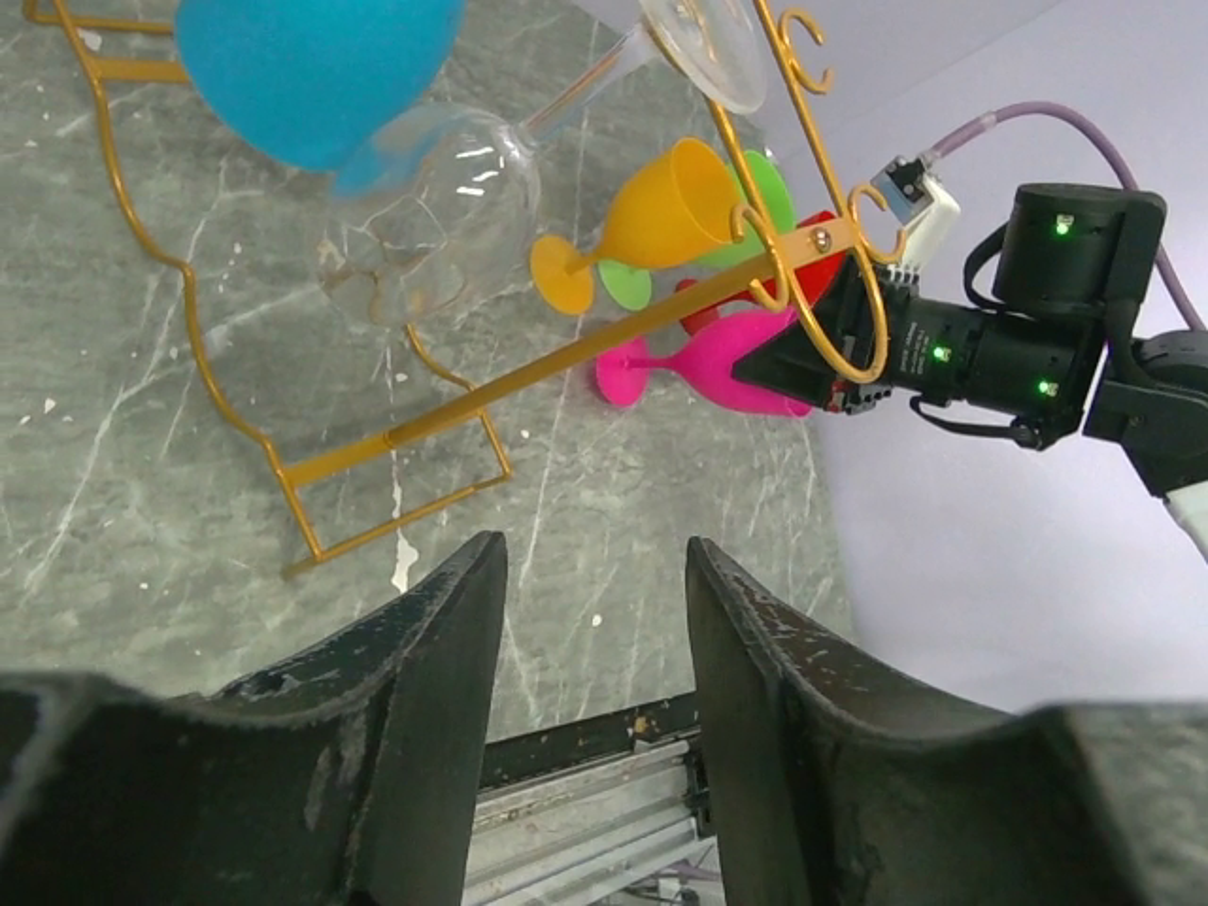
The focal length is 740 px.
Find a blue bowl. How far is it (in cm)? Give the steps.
Location: (304, 76)
Opposite edges: (195, 85), (427, 85)
Apparent size = 427 - 195 = 232 px
True size ≈ 8.4 cm
Depth = focal length * true size / apparent size = 740 * 8.4 / 232 = 26.8 cm
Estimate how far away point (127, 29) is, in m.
0.433
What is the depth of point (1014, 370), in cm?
40.5
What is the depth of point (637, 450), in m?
0.676
